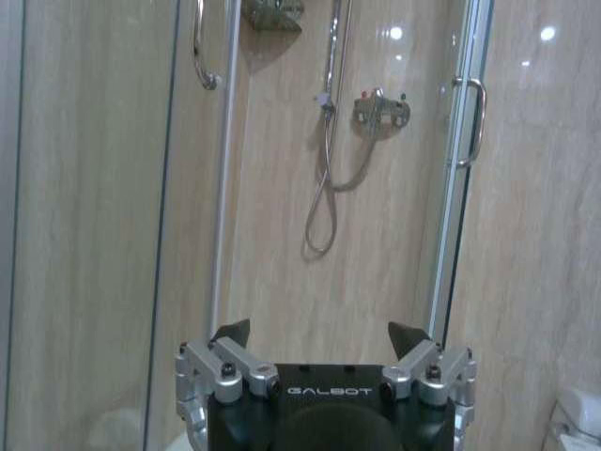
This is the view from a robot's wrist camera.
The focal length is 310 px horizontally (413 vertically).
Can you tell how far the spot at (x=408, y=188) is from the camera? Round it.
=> Depth: 1.13 m.
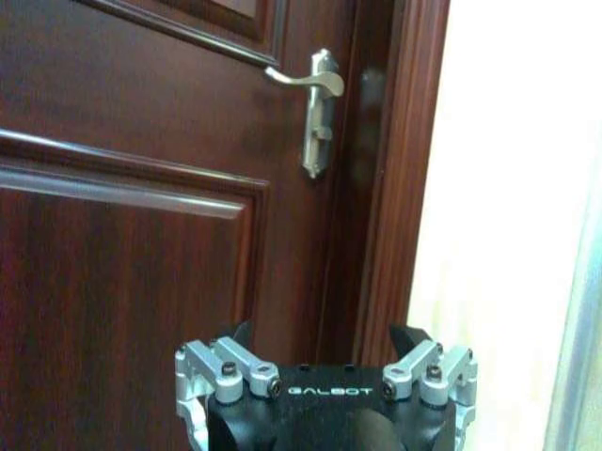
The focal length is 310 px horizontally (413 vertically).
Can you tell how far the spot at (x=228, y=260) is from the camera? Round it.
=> Depth: 0.46 m.
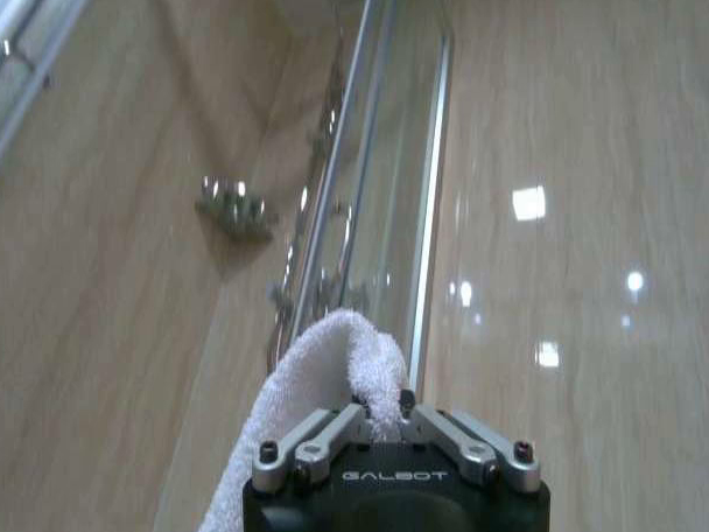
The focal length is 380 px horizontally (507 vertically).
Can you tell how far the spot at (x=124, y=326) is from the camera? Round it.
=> Depth: 1.17 m.
